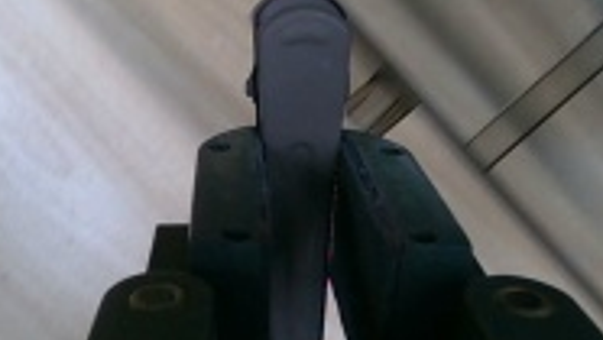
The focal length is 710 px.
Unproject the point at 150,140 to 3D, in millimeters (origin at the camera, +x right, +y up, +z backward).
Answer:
(-47, 9, -216)

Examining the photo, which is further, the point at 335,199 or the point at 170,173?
the point at 170,173

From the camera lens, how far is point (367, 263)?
0.275 feet

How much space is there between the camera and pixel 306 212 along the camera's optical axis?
0.318 ft

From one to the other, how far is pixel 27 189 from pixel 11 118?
23 mm

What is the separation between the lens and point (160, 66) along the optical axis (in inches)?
8.36

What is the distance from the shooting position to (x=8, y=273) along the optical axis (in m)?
0.22

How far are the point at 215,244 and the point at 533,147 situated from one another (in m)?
0.17

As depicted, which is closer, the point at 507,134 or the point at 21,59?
the point at 21,59

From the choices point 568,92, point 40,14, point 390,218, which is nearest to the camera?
point 390,218

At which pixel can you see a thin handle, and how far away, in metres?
(296,179), 0.096 metres

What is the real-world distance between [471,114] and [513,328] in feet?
0.53

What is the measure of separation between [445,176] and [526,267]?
0.136 feet

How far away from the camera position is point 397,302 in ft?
0.25

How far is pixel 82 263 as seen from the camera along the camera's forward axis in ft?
0.73

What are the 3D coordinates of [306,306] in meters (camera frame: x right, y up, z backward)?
(0.000, -0.019, -0.099)

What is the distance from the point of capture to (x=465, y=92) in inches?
8.80

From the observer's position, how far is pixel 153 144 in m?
0.22
